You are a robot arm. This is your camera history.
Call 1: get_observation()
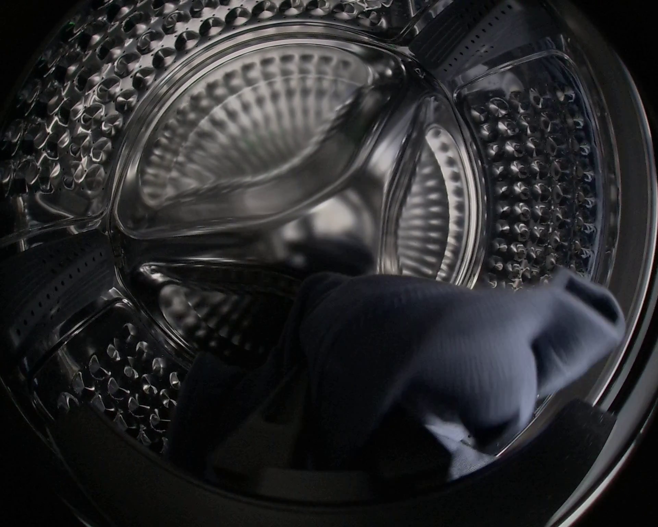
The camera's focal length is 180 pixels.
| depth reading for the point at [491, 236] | 20.9 centimeters |
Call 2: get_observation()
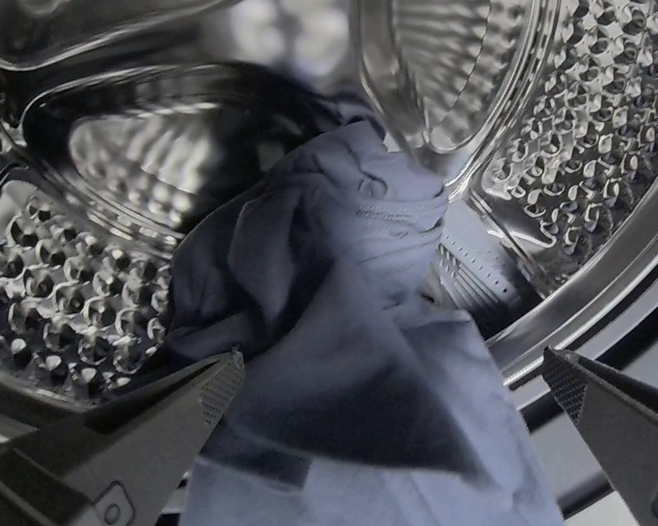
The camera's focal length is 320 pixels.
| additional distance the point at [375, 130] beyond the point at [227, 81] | 3.8 centimeters |
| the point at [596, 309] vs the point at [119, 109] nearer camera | the point at [596, 309] |
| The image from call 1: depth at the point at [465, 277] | 24.5 centimeters |
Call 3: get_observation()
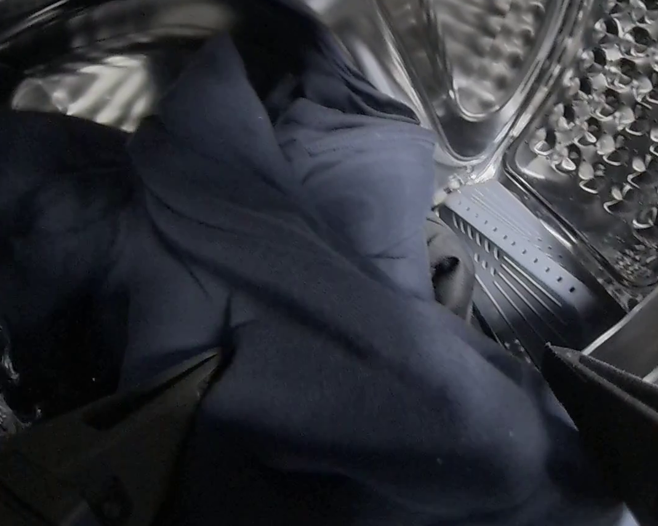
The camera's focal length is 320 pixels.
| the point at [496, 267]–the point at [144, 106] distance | 25.4 centimeters |
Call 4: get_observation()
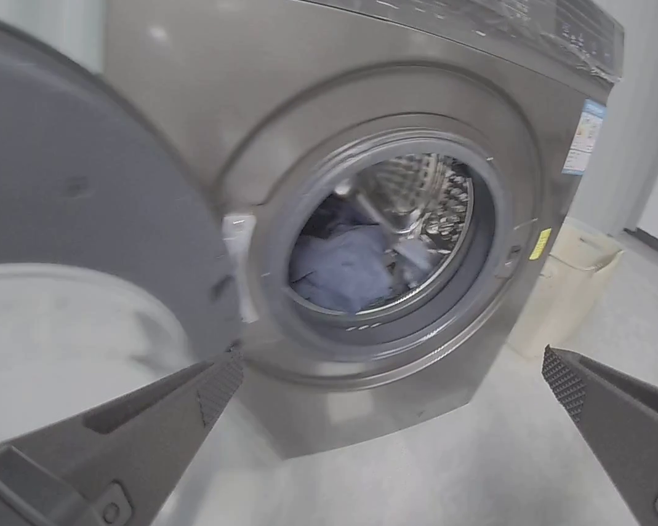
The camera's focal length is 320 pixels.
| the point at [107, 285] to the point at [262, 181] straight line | 16.2 centimeters |
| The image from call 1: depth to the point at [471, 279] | 24.0 centimeters |
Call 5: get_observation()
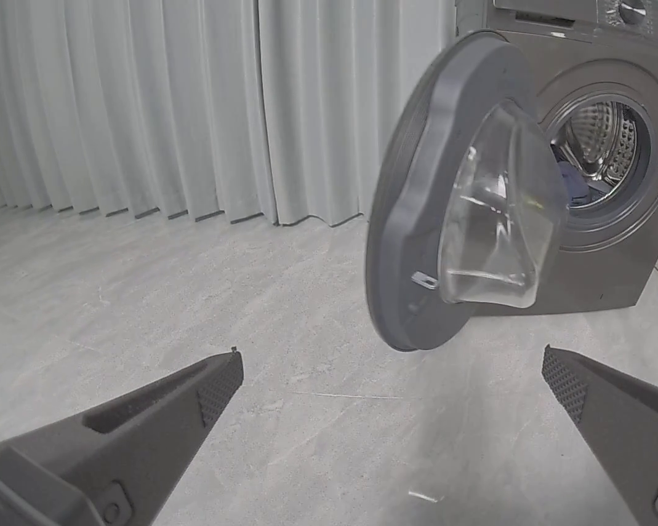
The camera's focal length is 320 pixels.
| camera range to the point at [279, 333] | 87.8 centimeters |
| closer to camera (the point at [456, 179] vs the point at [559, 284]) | the point at [456, 179] |
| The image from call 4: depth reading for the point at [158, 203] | 15.9 centimeters |
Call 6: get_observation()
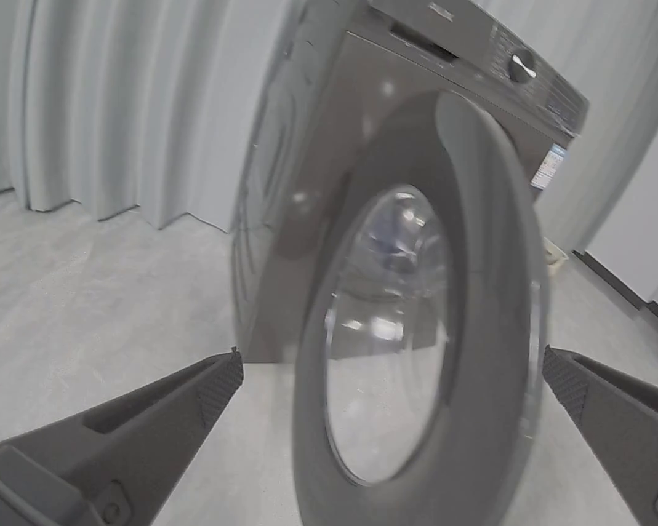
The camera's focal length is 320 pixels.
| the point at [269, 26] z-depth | 68.2 centimeters |
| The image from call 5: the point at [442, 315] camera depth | 39.4 centimeters |
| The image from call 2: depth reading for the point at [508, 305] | 22.3 centimeters |
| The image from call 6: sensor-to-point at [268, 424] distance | 67.2 centimeters |
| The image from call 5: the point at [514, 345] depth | 74.0 centimeters |
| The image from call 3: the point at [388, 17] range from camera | 14.6 centimeters |
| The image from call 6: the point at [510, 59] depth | 38.8 centimeters |
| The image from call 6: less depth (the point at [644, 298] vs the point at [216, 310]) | the point at [216, 310] |
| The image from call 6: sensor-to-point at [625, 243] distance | 183.2 centimeters |
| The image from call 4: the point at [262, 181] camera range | 27.3 centimeters |
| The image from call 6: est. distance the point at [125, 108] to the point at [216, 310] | 60.0 centimeters |
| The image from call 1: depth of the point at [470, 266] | 23.9 centimeters |
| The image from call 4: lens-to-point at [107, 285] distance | 14.4 centimeters |
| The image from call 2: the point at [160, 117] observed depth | 22.2 centimeters |
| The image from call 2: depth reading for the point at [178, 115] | 22.4 centimeters |
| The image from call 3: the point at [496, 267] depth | 20.0 centimeters |
